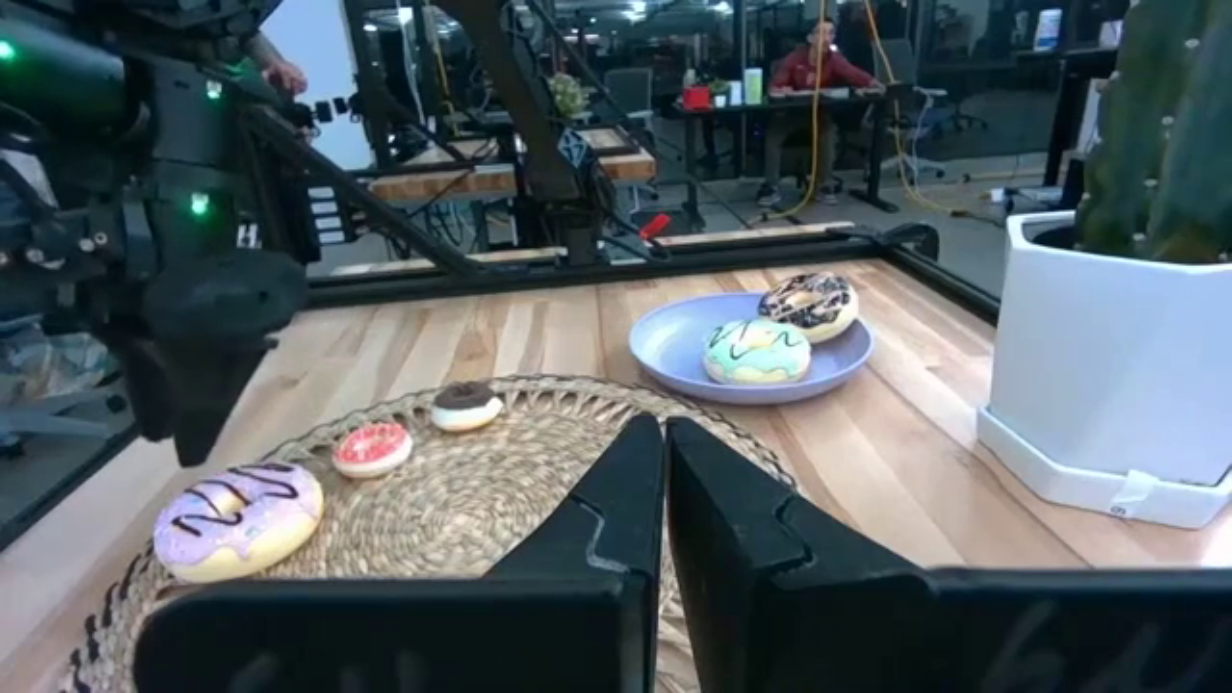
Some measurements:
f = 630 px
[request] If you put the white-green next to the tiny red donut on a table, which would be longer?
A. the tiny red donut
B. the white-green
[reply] B. the white-green
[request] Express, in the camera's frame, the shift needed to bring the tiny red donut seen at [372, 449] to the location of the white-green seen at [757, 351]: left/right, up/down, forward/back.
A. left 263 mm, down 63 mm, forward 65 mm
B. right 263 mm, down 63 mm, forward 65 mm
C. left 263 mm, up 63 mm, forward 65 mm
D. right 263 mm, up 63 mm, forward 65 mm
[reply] D. right 263 mm, up 63 mm, forward 65 mm
